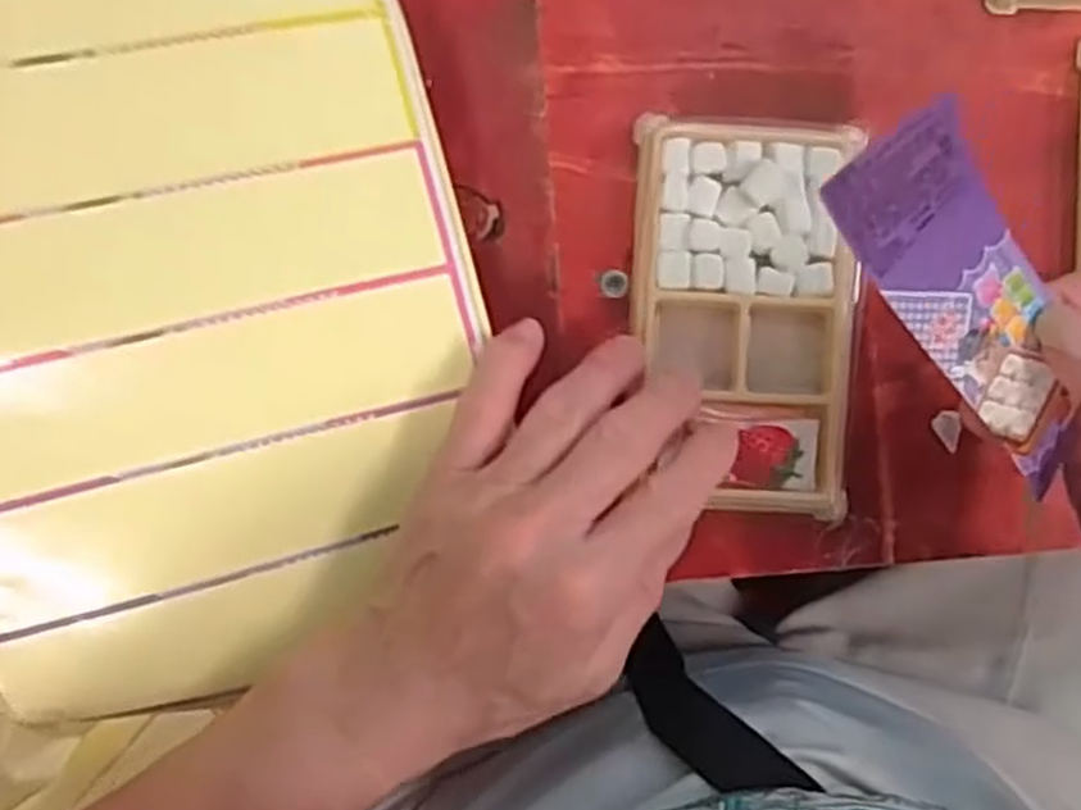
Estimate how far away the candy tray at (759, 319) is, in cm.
35.3
